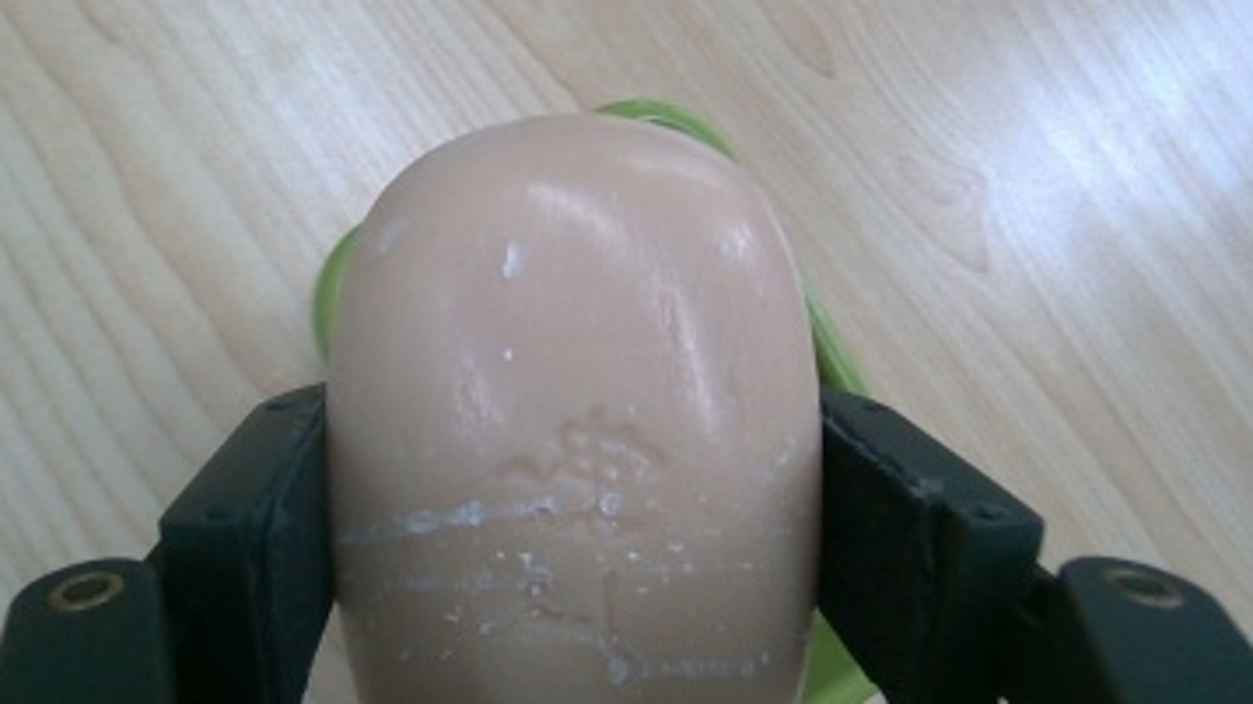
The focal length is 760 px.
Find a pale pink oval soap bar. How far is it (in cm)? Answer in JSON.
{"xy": [572, 390], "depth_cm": 7.6}
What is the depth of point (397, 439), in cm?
7.9
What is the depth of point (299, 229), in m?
0.179
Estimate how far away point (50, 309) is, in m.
0.168
